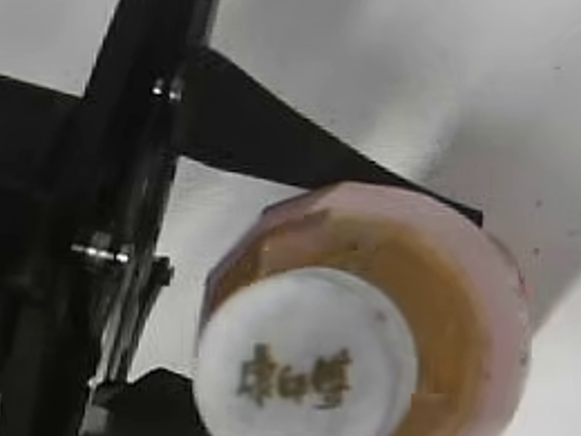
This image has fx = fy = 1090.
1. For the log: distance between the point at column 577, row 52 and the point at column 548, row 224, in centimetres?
6 cm.
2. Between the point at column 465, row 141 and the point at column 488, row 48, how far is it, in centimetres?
3 cm.
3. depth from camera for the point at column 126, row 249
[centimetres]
23 cm.
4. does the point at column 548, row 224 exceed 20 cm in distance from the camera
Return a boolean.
True
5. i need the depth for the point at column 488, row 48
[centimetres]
36 cm.
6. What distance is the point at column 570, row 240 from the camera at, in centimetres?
35 cm.
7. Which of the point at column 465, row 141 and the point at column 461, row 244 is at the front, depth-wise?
The point at column 461, row 244.
